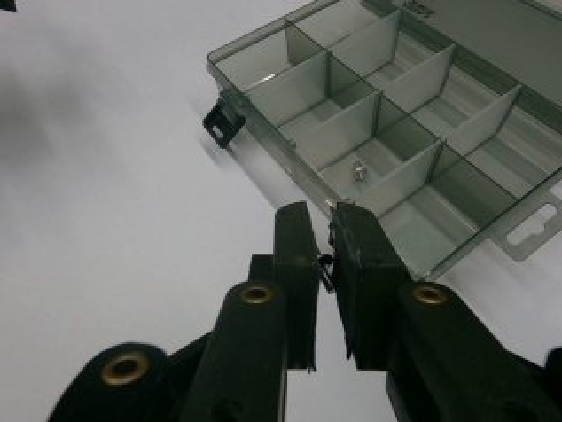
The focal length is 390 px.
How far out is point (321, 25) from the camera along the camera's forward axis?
28.9 cm

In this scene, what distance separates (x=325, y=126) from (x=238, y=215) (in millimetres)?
75

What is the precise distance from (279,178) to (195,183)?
55 millimetres

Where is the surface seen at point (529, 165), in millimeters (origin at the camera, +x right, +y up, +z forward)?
(152, 28, 232)

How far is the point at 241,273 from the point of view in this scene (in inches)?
8.57

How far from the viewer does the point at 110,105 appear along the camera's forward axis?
0.989 ft

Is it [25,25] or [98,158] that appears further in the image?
[25,25]

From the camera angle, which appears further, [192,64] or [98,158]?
[192,64]

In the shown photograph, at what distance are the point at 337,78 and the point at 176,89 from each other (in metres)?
0.13

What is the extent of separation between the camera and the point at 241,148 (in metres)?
0.27

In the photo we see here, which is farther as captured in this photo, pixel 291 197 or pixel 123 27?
pixel 123 27

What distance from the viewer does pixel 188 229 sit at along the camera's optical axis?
0.775 ft

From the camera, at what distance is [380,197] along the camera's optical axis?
203 millimetres

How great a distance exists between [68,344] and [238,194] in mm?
126

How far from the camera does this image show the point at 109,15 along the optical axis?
0.37 meters

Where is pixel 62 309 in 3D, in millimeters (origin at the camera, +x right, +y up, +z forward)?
(-123, -56, 218)

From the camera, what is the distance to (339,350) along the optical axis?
0.19 m
